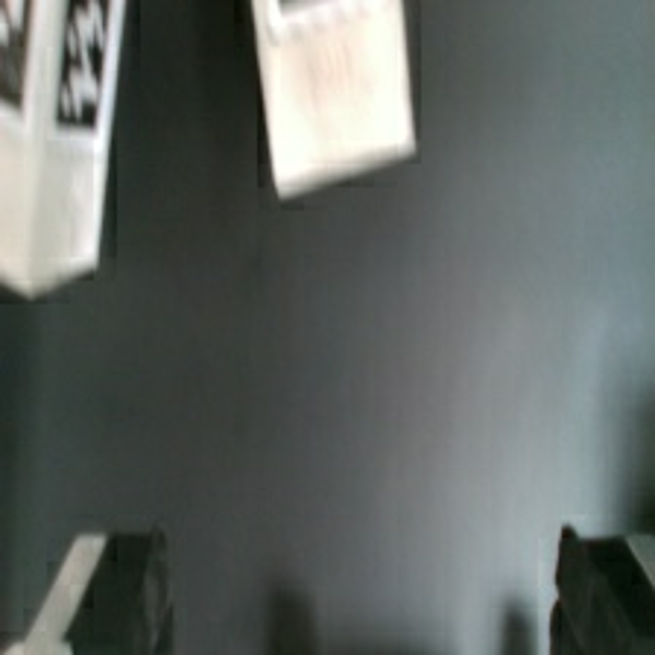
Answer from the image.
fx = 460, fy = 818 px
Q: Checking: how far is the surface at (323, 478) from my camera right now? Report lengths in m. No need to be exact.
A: It's roughly 0.14 m from the lens.
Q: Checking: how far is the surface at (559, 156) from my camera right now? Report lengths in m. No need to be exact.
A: It's roughly 0.13 m from the lens.
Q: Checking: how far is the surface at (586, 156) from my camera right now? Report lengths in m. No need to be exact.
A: It's roughly 0.13 m from the lens.
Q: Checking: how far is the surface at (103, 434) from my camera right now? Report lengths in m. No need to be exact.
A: It's roughly 0.13 m from the lens.
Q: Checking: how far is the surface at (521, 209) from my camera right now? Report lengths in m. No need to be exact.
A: It's roughly 0.13 m from the lens.
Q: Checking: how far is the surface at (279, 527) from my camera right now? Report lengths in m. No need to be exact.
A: It's roughly 0.14 m from the lens.
